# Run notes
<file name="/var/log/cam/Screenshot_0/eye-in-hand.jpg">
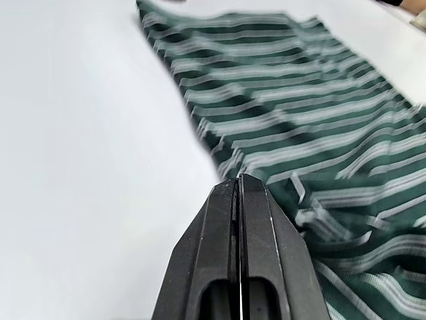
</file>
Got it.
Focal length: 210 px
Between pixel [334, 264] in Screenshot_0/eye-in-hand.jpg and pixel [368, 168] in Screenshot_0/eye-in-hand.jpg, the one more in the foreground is pixel [334, 264] in Screenshot_0/eye-in-hand.jpg.
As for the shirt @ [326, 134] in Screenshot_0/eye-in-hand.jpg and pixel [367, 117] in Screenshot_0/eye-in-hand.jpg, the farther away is pixel [367, 117] in Screenshot_0/eye-in-hand.jpg.
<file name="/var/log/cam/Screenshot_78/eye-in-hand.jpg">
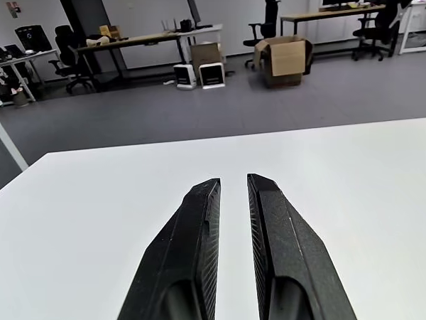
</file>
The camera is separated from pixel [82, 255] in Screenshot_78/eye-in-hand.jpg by 274 millimeters.
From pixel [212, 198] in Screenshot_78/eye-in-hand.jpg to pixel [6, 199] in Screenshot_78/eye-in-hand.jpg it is 523 millimeters.
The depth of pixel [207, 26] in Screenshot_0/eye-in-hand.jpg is 300 millimeters.
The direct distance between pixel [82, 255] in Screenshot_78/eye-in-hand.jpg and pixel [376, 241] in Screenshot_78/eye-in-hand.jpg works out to 350 millimeters.
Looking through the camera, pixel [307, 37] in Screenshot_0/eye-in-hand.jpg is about 360 millimeters away.
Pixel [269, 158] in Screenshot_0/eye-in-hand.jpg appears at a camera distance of 178 millimeters.
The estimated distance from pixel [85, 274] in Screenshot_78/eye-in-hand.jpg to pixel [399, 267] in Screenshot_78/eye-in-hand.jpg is 340 millimeters.
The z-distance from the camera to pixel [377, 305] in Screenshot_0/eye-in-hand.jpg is 117 millimeters.
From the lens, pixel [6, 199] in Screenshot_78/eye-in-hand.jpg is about 416 millimeters away.
